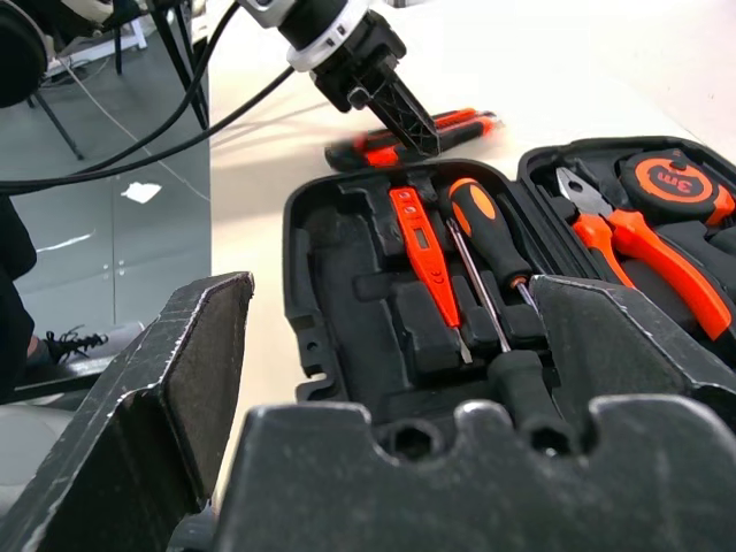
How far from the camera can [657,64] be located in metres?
0.436

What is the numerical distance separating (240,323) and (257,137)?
309mm

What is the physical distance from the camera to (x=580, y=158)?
0.302 meters

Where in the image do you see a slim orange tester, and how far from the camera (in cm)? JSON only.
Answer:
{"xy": [420, 246], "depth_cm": 25.5}

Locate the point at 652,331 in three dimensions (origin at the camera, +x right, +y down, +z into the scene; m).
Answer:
(0.042, 0.008, 0.065)

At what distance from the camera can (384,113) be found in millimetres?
308

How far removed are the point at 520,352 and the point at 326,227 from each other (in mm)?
141

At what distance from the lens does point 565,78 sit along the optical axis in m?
0.420

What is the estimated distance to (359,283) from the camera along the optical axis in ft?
0.847

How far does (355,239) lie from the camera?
280mm

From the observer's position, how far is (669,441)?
1.87 inches

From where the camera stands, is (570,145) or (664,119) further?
(664,119)

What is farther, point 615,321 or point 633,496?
point 615,321

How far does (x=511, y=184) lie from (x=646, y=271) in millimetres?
90

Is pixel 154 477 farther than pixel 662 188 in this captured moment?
No

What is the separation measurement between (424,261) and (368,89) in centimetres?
12.6

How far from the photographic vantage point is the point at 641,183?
10.97 inches

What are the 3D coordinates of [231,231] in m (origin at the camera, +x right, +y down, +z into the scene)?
(-0.086, -0.028, 0.298)
